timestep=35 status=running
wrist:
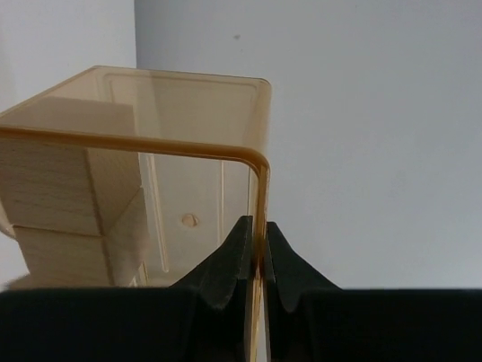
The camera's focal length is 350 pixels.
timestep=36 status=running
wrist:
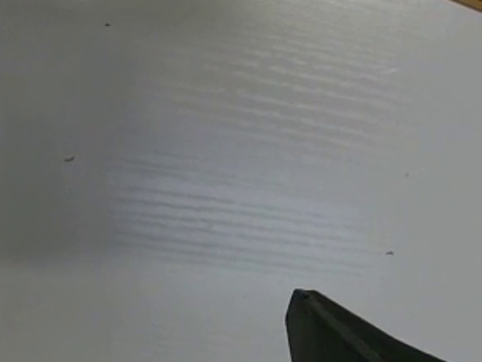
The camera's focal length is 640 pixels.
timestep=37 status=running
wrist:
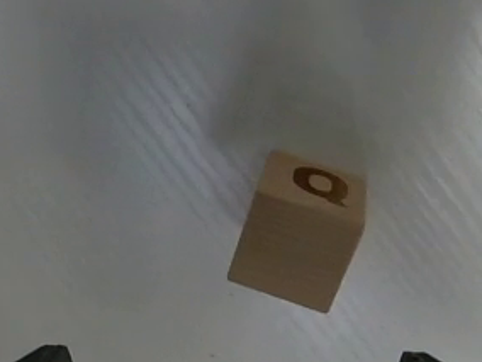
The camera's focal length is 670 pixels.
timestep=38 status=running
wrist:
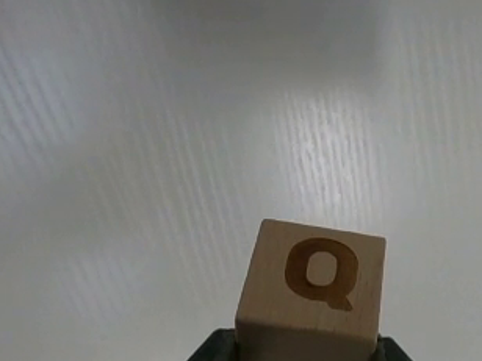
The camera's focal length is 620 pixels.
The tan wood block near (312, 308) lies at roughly five inches from the camera.
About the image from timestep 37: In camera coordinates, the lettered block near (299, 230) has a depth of seven inches.
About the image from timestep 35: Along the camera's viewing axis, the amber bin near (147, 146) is four inches out.
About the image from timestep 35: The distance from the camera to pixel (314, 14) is twenty inches.
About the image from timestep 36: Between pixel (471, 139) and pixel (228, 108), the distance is three inches.
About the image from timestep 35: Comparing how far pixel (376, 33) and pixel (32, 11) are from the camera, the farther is pixel (376, 33).
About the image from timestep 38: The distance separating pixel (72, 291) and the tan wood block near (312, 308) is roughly seven inches.
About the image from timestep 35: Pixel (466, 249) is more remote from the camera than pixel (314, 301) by twenty-nine inches.
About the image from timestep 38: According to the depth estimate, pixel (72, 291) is eleven inches from the camera.
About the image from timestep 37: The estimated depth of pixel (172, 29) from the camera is seven inches.
